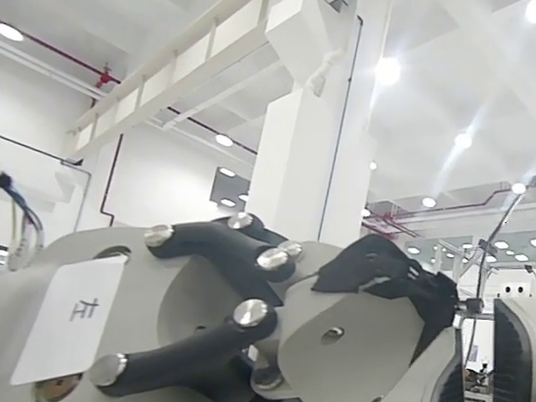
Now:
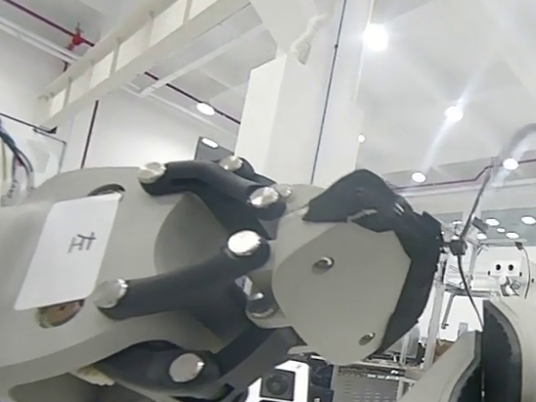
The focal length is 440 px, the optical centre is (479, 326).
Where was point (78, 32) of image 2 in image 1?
[106, 71]
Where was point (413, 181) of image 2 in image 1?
[423, 206]
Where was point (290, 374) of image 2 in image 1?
out of view
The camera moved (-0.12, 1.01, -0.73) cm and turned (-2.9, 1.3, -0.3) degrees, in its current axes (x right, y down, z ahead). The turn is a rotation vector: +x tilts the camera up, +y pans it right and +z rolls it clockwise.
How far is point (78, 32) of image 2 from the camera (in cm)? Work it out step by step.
Match in image 1: (106, 71)
Lens distortion: small
Without the rotation = (106, 71) rotated by (2.9, -1.3, 0.3) degrees = (78, 33)
Disparity in y = 33 - 32 = 1 px, too small to triangulate
Estimated depth ≈ 581.3 cm
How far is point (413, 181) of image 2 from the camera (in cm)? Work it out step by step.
Match in image 1: (423, 206)
Lens distortion: small
Without the rotation = (423, 206) rotated by (2.9, -1.3, 0.3) degrees = (413, 181)
Disparity in x = 413 - 413 = 0 px, too small to triangulate
Estimated depth ≈ 707.9 cm
